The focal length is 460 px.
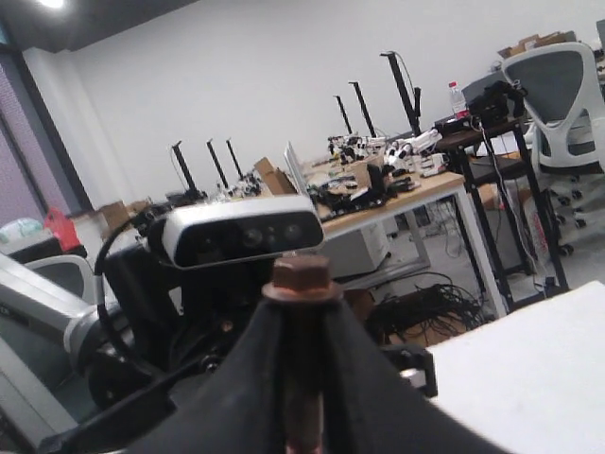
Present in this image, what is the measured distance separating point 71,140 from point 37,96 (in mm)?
462

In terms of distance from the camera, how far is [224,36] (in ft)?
14.72

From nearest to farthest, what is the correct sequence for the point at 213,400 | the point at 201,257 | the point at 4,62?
the point at 213,400 < the point at 201,257 < the point at 4,62

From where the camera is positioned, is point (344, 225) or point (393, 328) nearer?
point (344, 225)

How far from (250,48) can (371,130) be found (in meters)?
1.76

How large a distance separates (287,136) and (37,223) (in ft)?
7.49

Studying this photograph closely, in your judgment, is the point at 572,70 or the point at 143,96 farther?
the point at 143,96

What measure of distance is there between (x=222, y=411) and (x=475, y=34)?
477.6 cm

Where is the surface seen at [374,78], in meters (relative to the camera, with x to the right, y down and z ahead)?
(0.676, -1.203, 4.411)

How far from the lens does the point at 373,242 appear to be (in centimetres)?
324.6

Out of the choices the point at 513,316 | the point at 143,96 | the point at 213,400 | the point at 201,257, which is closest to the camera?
the point at 213,400

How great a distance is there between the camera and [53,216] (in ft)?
11.12

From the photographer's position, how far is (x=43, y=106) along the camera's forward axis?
4.25 metres

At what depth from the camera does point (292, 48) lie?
444.7 cm

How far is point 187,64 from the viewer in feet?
14.90

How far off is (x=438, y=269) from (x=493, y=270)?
0.77 m

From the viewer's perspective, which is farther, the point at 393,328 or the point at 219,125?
the point at 219,125

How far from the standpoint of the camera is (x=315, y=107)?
4500 mm

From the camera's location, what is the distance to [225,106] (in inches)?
179.85

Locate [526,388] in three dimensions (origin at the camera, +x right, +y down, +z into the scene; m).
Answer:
(0.274, 0.225, 0.575)

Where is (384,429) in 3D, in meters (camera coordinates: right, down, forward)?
(0.011, 0.031, 0.065)

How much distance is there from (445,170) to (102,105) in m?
3.82

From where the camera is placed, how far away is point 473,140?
76.61 inches
